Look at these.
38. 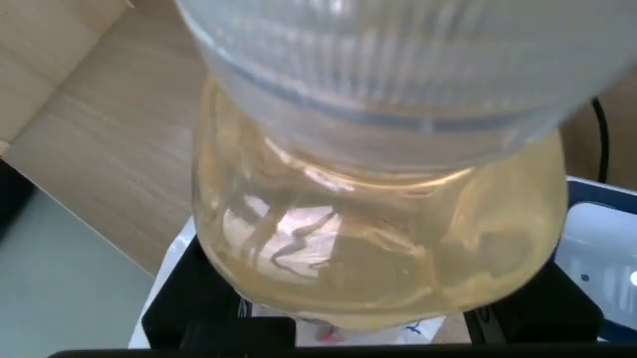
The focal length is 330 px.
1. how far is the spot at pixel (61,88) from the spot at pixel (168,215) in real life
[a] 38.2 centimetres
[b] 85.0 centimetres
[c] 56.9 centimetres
[a] 38.2 centimetres
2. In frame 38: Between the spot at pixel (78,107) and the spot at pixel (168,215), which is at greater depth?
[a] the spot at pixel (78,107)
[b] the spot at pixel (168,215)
[a] the spot at pixel (78,107)
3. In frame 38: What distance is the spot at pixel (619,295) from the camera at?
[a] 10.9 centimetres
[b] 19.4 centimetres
[b] 19.4 centimetres
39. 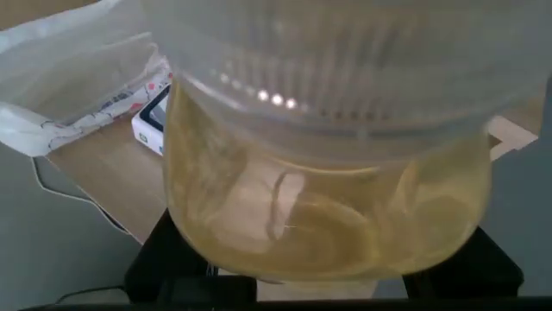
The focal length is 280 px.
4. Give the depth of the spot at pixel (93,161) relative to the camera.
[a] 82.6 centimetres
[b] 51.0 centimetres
[b] 51.0 centimetres
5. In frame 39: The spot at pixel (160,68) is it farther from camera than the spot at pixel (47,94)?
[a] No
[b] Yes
[b] Yes
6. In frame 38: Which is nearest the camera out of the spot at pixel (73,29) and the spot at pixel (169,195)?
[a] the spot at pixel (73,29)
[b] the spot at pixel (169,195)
[b] the spot at pixel (169,195)
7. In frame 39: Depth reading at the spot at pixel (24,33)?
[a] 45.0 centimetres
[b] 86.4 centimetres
[a] 45.0 centimetres
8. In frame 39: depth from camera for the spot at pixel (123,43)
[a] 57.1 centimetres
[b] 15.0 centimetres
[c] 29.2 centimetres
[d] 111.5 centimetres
[a] 57.1 centimetres
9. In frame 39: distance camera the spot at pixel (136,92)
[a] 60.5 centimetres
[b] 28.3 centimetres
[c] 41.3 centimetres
[a] 60.5 centimetres
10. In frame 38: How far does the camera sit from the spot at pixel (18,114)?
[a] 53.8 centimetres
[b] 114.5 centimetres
[a] 53.8 centimetres
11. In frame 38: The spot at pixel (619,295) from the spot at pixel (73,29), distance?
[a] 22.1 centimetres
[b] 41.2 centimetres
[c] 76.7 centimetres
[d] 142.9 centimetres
[c] 76.7 centimetres
